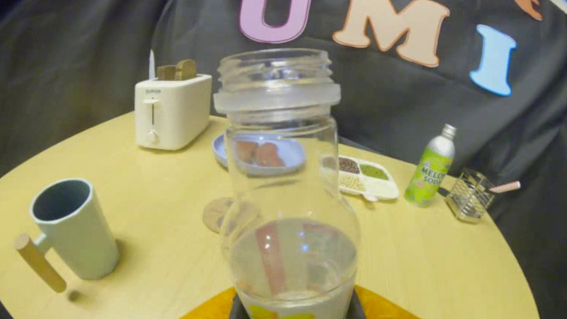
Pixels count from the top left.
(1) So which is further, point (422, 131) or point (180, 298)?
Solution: point (422, 131)
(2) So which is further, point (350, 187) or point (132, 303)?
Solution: point (350, 187)
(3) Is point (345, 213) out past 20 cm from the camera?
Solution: no
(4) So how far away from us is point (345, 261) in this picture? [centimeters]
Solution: 8.9
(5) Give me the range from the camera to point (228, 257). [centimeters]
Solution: 9.3
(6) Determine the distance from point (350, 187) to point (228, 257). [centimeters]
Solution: 37.6
